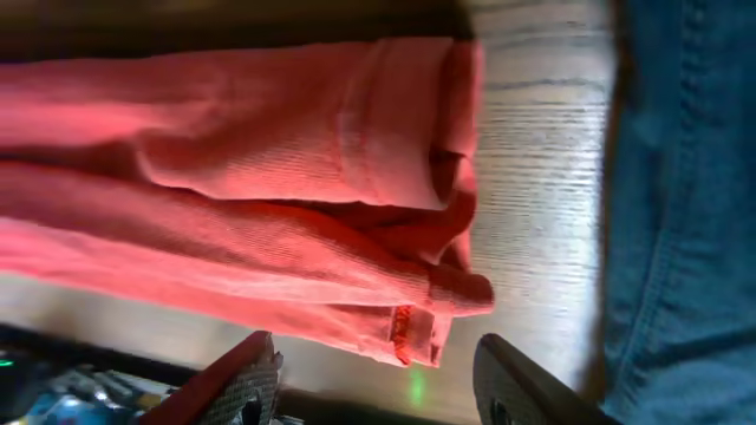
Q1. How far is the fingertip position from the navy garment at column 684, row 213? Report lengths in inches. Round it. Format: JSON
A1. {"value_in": 3}

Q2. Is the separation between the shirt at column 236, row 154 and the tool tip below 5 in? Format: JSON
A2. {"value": true}

